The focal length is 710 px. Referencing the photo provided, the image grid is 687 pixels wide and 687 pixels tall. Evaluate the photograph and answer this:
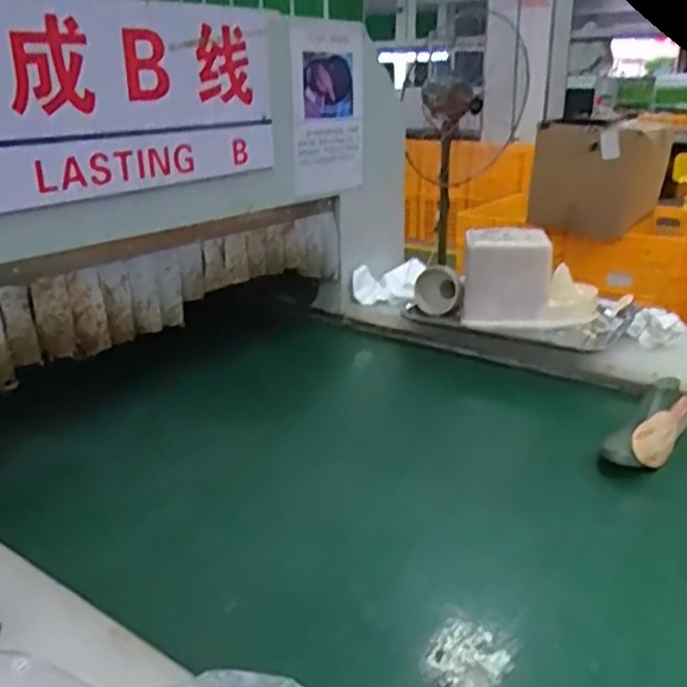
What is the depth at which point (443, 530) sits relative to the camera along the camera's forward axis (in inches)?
30.90

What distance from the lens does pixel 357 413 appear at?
3.828 ft

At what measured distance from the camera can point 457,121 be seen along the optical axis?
2.444 m

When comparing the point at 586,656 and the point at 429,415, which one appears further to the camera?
the point at 429,415

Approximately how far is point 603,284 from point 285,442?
4.956 feet

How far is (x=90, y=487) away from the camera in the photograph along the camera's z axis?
36.52 inches

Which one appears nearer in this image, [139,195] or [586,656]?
[586,656]

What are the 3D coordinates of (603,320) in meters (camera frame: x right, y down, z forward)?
(0.459, -0.041, 1.253)

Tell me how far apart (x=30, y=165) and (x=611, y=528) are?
0.758 meters

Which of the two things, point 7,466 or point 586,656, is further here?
point 7,466

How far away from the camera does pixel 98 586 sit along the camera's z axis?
85.9cm

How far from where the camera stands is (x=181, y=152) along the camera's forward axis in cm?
95.9

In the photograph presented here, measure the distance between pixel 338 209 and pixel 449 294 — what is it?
259 millimetres

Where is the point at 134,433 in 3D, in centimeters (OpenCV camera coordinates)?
(-29.9, 12.9, 101.5)

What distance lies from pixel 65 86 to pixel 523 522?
0.700m

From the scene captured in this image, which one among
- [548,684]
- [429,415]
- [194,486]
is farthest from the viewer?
[429,415]

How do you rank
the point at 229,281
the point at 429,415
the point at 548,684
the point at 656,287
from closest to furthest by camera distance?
1. the point at 548,684
2. the point at 229,281
3. the point at 429,415
4. the point at 656,287

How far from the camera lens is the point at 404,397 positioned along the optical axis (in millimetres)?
1376

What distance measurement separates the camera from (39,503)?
34.94 inches

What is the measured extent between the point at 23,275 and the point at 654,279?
181.7 centimetres

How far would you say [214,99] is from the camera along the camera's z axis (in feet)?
3.196

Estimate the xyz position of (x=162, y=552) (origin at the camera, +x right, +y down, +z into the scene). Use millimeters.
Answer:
(-231, 266, 901)

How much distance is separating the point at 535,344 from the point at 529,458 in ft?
0.646
